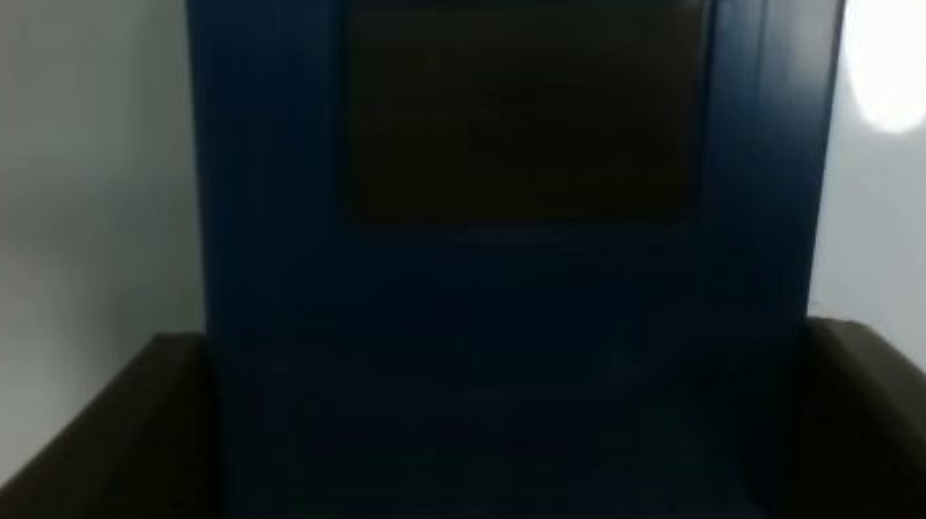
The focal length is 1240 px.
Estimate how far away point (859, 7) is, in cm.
13.9
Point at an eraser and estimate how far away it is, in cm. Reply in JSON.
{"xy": [510, 260], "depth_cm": 10.6}
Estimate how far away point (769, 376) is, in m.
0.111
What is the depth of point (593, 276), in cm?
10.7
